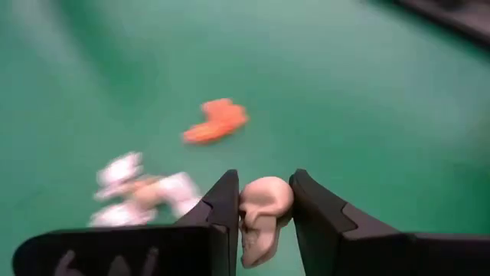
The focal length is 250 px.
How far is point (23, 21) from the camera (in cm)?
29.6
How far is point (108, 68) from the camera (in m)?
0.273
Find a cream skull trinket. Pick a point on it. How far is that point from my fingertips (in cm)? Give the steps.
Where the fingertips would meet: pixel (271, 180), depth: about 10.9 cm
Cream skull trinket: pixel (262, 215), depth: about 8.3 cm
Ahead = object depth - fingertip depth = 8.3 - 10.9 = -2.6 cm
Right of the fingertips: about -0.6 cm
Down from the fingertips: about 0.7 cm
Total distance = sqrt(ahead^2 + right^2 + down^2) = sqrt((-2.6)^2 + (-0.6)^2 + 0.7^2) = 2.8 cm
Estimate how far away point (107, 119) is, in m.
0.237
